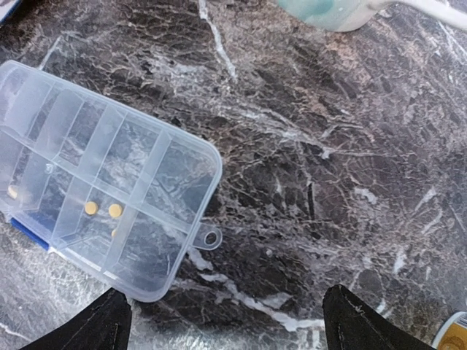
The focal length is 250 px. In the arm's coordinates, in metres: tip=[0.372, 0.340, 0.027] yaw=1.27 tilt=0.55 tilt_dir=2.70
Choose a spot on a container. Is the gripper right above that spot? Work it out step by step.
Container: at (78, 149)
Spot straight below the gripper: (225, 293)
Offset right in the picture ≈ -0.069 m
Offset up in the picture ≈ 0.064 m
Picture right, in the arm's axes = (cos(yaw), sin(yaw)) = (cos(1.27), sin(1.27)) = (0.296, 0.955)
Picture up, in the arm's axes = (-sin(yaw), cos(yaw)) = (-0.955, 0.296)
Move = offset right × picture right + offset up × picture up = -0.069 × (0.296, 0.955) + 0.064 × (-0.955, 0.296) = (-0.082, -0.047) m
Target = tip + move = (0.372, 0.340) + (-0.082, -0.047) = (0.290, 0.293) m
Length of the move = √((-0.082)² + (-0.047)²) = 0.095 m
Lined up (within 0.02 m)? 0.095 ≥ 0.02, so no
